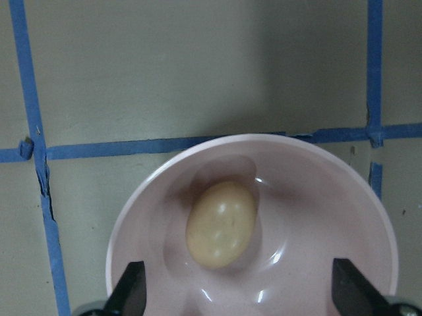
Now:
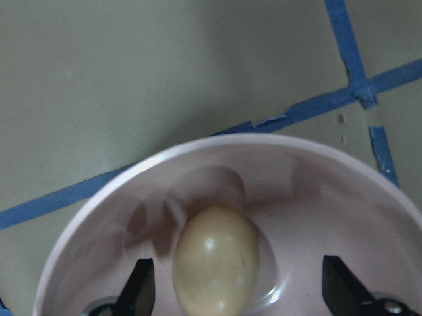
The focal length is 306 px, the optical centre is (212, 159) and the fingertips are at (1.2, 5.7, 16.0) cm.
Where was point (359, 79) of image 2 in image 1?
[374, 124]
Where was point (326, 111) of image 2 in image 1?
[343, 141]
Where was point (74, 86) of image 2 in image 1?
[163, 67]
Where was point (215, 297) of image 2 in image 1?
[213, 246]
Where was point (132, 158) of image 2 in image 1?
[188, 133]
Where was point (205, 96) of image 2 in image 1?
[257, 103]
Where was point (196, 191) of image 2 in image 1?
[222, 169]
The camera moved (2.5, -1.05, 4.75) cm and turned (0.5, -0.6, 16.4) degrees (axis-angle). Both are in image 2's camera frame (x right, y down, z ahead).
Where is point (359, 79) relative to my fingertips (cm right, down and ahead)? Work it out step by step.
Same point in image 1: (374, 124)
Lens distortion: small
Corrected for the turn = (374, 124) rotated by (-0.5, 0.6, -16.4) degrees = (362, 82)
Disparity in x = 362 - 359 = 3 px, too small to triangulate
Depth ≈ 16.3 cm
Right of the camera = (x - centre x) · depth / focal length = (359 - 212) · 16.3 / 306 = 7.8 cm
Down from the camera = (y - centre y) · depth / focal length = (79 - 159) · 16.3 / 306 = -4.3 cm
From the fingertips = (right, down, depth) - fingertips = (7.8, -4.3, 16.3) - (1.2, 5.7, 16.0) = (6.6, -10.0, 0.3) cm
Would the fingertips close on that exact spot? no
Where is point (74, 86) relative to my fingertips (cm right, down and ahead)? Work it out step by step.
Same point in image 1: (163, 67)
Lens distortion: small
Corrected for the turn = (163, 67) rotated by (-0.5, 0.6, -16.4) degrees = (143, 87)
Disparity in x = 143 - 74 = 69 px
Pixels from centre = 143 - 212 = -69 px
Depth = (focal length · move right - pixels from centre · move ahead) / disparity = (306 · 2.5 - (-69) · 4.75) / 69 = (765 - (-327.75)) / 69 = 1092.75 / 69 = 15.8 cm
Right of the camera = (x - centre x) · depth / focal length = (74 - 212) · 15.8 / 306 = -7.1 cm
Down from the camera = (y - centre y) · depth / focal length = (86 - 159) · 15.8 / 306 = -3.8 cm
From the fingertips = (right, down, depth) - fingertips = (-7.1, -3.8, 15.8) - (1.2, 5.7, 16.0) = (-8.3, -9.5, -0.2) cm
Would the fingertips close on that exact spot? no
